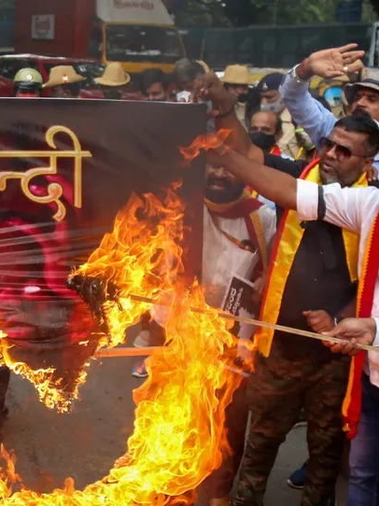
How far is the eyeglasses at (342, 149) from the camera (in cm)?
414.5
